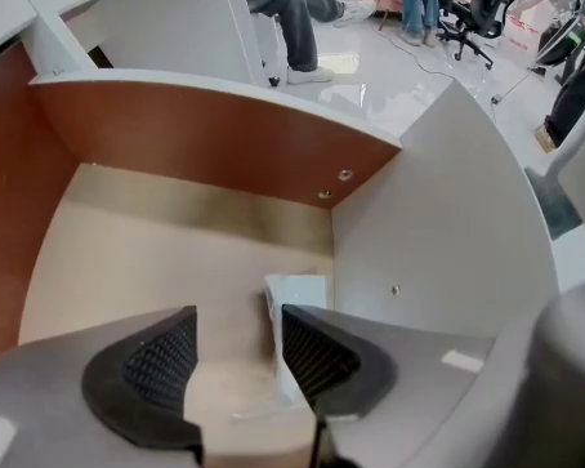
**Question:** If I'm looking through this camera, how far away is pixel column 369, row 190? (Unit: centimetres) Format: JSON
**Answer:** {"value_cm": 15.7}

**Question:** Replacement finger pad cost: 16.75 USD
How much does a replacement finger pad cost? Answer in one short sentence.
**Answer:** A replacement finger pad costs 16.75 USD.

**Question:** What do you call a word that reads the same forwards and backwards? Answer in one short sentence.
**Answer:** It is called a palindrome.

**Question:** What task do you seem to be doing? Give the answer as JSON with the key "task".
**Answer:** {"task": "reaching for a white object in a drawer or box"}

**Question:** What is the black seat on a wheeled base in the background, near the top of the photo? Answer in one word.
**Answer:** Chair

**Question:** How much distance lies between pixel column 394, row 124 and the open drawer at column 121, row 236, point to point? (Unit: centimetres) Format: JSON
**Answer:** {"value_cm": 138.1}

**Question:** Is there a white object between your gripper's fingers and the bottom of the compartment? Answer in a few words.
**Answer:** Yes, there is.

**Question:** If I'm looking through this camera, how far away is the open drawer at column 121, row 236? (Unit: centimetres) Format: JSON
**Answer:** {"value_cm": 11.9}

